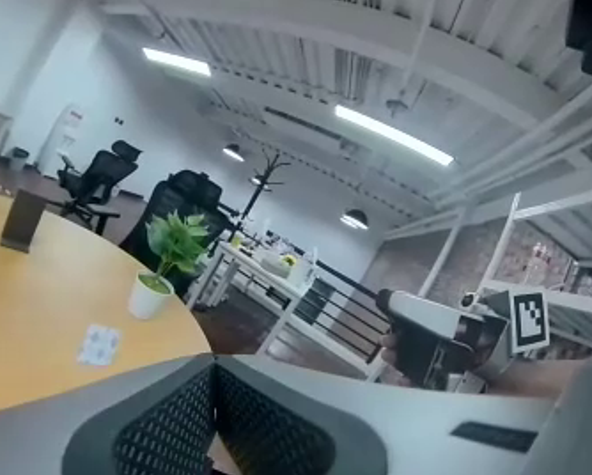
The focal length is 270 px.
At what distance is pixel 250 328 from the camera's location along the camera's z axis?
115.37 inches

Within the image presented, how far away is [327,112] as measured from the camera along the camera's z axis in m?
3.898

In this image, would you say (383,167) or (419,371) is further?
(383,167)

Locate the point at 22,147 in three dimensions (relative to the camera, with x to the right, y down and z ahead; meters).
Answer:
(-3.703, -1.236, 2.303)

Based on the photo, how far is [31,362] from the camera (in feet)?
0.899

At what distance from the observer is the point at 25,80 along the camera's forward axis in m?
1.991

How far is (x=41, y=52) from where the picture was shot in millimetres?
1985

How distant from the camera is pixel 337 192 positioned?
573.0 cm

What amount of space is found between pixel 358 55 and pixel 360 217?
316.8cm

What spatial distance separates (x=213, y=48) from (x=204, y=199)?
3.318 metres

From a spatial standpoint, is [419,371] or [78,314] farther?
[78,314]

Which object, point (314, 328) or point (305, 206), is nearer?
point (314, 328)

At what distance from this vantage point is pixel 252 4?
1947 millimetres

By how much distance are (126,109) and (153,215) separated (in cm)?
409.4

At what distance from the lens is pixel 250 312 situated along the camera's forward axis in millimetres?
3387

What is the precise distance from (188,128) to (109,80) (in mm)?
1952

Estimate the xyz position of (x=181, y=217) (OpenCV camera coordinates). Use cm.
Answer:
(-66.0, -11.6, 145.2)

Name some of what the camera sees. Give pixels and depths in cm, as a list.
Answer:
- plant [174, 245]: 60.0 cm
- card stand [23, 220]: 44.8 cm
